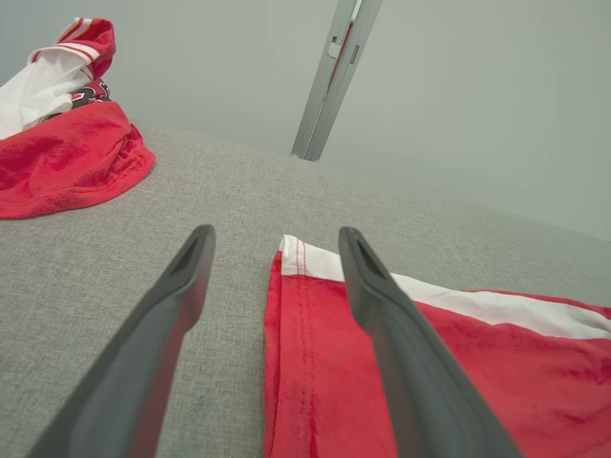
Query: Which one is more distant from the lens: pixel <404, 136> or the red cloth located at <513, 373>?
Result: pixel <404, 136>
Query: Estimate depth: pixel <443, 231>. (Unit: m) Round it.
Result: 0.38
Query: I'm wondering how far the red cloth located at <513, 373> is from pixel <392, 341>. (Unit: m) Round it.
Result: 0.22
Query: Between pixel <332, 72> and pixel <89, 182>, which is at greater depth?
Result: pixel <332, 72>
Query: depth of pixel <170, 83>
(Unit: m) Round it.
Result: 0.63
